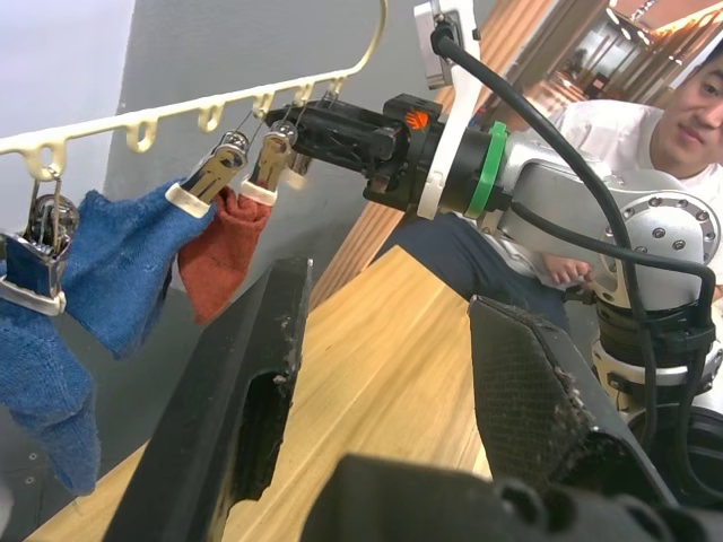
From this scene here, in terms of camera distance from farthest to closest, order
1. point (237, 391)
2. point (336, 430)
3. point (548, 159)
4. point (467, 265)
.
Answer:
1. point (467, 265)
2. point (336, 430)
3. point (548, 159)
4. point (237, 391)

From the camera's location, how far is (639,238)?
0.695 ft

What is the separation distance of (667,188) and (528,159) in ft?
0.22

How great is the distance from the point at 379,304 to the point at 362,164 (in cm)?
39.0

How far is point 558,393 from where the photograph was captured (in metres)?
0.07

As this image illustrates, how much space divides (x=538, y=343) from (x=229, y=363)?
50 mm

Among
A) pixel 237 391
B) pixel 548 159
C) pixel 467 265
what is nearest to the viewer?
pixel 237 391

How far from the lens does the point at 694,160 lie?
86.2cm

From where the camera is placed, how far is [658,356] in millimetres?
242

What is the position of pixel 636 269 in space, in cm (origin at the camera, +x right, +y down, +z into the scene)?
(13.9, -0.1, 21.9)

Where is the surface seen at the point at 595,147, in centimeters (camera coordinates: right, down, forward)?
(50.5, -26.4, 93.7)

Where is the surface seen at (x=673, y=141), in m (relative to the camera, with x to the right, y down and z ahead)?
(0.622, -0.255, 0.863)

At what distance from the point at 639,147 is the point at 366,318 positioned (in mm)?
742

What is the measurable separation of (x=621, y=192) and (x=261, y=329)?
0.677 feet

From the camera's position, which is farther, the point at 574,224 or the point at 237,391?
the point at 574,224

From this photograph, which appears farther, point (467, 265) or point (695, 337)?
point (467, 265)

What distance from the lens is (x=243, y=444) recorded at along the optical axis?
0.06 meters

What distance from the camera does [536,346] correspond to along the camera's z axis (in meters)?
0.07

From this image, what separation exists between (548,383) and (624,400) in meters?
0.24

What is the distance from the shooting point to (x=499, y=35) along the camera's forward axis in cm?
50.2

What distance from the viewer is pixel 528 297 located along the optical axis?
0.95 meters

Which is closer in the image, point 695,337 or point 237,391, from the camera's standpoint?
point 237,391

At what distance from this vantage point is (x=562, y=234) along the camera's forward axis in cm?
21.9
